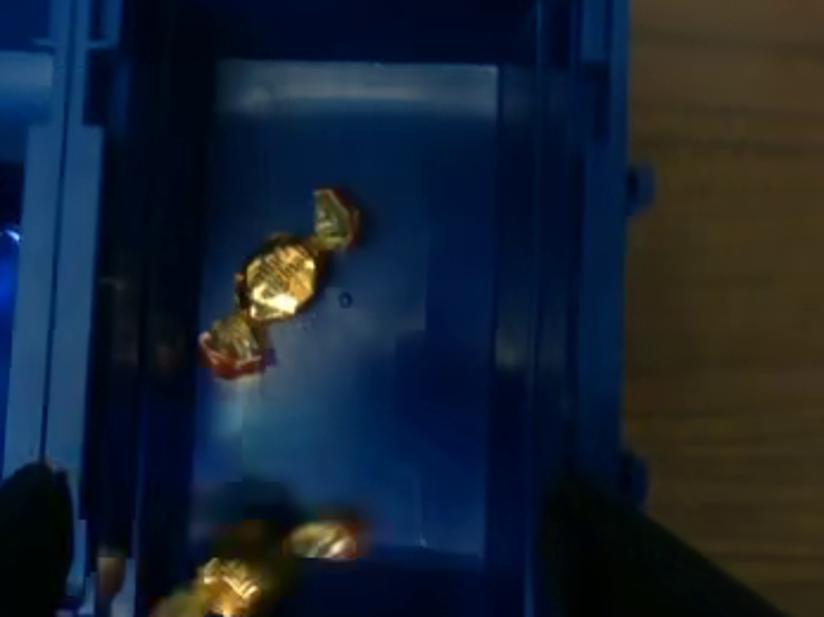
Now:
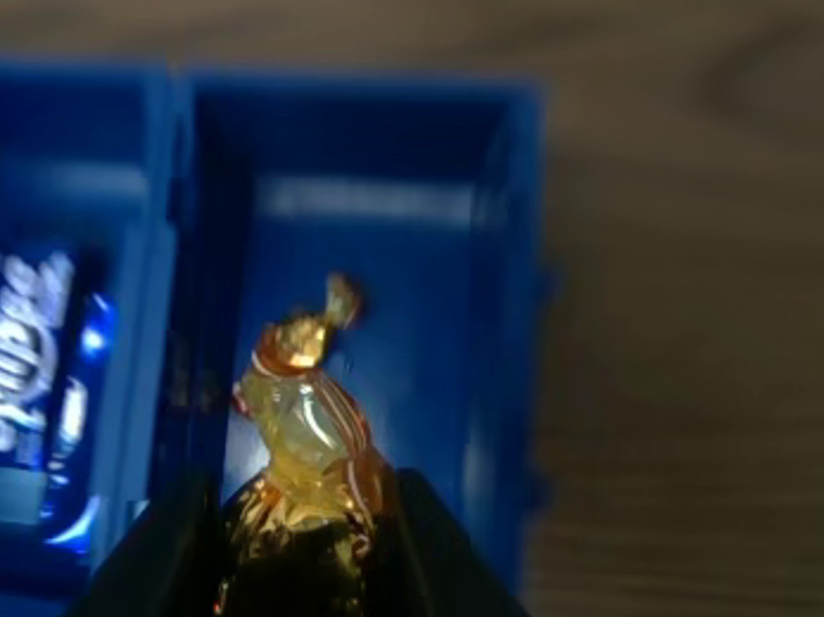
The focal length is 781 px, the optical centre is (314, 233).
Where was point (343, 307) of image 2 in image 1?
[336, 229]
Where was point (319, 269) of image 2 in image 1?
[303, 184]
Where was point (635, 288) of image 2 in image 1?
[706, 188]
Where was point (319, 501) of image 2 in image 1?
moved
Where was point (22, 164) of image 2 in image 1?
out of view
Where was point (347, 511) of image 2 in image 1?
moved
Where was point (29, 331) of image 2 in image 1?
out of view
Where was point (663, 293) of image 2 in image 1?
[741, 193]
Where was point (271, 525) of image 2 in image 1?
moved
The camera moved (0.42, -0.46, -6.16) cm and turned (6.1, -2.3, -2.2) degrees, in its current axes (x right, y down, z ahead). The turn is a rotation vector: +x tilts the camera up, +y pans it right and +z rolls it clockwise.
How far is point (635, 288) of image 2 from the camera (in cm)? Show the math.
Same point in image 1: (706, 188)
Lens distortion: small
With the camera's turn undone = (706, 188) rotated by (-6.1, 2.3, 2.2) degrees = (746, 287)
Shift in x = 746 - 635 = 111 px
Pixels from centre = 746 - 314 = 432 px
Depth = (focal length × move right - pixels from centre × move ahead) / shift = (781 × 0.42 - 432 × (-6.16)) / 111 = (328.02 - (-2661.12)) / 111 = 2989.14 / 111 = 26.9 cm
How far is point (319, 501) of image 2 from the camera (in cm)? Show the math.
Same point in image 1: it moved, so can't triangulate
Depth ≈ 8.1 cm
